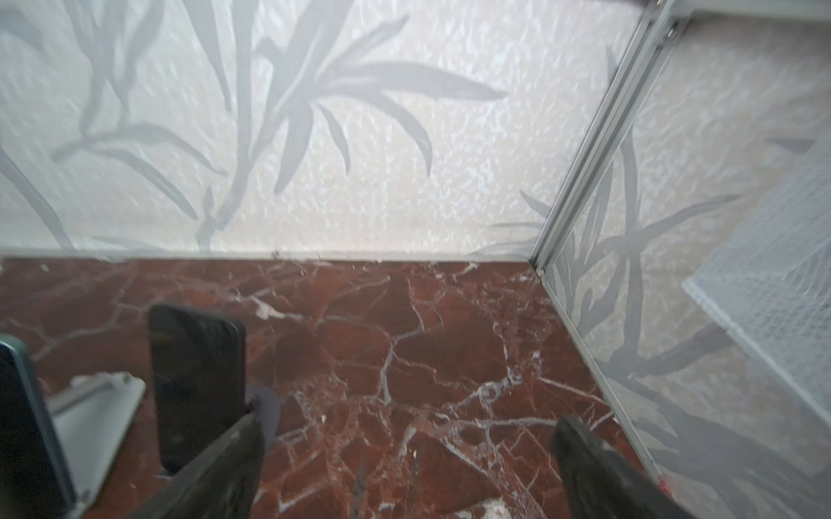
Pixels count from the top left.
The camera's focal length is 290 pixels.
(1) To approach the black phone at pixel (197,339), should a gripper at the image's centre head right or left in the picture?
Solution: left
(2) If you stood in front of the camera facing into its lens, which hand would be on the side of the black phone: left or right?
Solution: right
